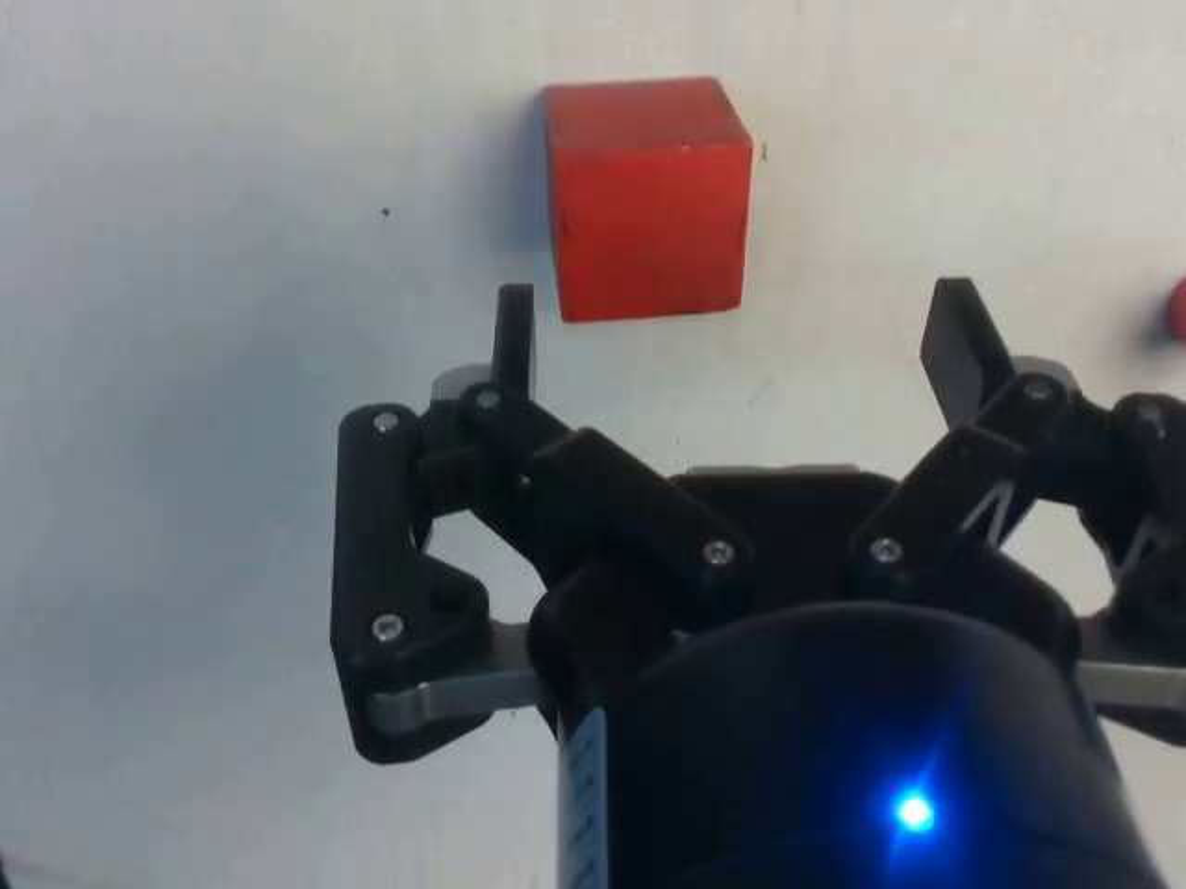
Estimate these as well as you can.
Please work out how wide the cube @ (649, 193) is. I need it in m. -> ~0.051 meters.
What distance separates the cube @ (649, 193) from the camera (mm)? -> ~285 millimeters.
